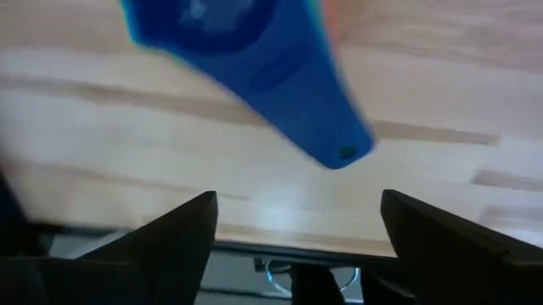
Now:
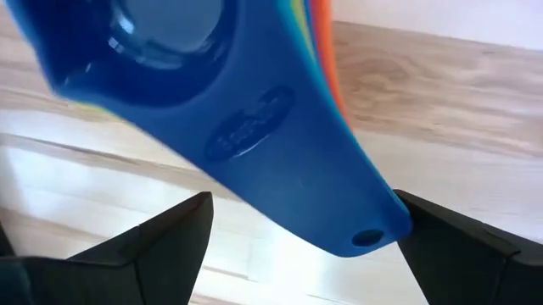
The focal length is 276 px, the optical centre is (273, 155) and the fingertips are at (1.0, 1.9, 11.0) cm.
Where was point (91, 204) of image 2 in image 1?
[101, 142]
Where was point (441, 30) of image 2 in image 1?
out of view
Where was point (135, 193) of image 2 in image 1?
[144, 126]
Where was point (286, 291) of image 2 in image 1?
[281, 208]
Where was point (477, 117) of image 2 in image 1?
[433, 28]
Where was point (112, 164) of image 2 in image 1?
[119, 98]
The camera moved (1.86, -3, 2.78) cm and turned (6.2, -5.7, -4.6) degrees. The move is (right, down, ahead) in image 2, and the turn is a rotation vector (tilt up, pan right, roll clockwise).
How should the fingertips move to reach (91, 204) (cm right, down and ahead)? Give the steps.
Match in image 1: (101, 142)
Lens distortion: small
With the camera's turn undone = (101, 142) rotated by (-6.2, 5.7, 4.6) degrees = (138, 160)
Parallax in x = 138 - 91 = 47 px
Pixels from centre = 138 - 273 = -135 px
Depth = (focal length * move right - pixels from centre * move ahead) / parallax = (276 * 1.86 - (-135) * 2.78) / 47 = (513.36 - (-375.3)) / 47 = 888.66 / 47 = 18.9 cm
Right of the camera: about -12.7 cm
Down from the camera: about 3.4 cm
Offset = (right, down, depth) - fingertips = (-12.7, 3.4, 18.9) - (1.0, 1.9, 11.0) = (-13.7, 1.5, 7.9) cm
Between the fingers? no
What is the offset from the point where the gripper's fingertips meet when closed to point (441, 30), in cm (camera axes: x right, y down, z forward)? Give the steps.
Match in image 1: out of view, so can't triangulate
Depth by eye: about 10.8 cm
Right of the camera: about 6.7 cm
Down from the camera: about -5.0 cm
Offset = (right, down, depth) - fingertips = (6.7, -5.0, 10.8) - (1.0, 1.9, 11.0) = (5.7, -6.9, -0.2) cm
Between the fingers? no
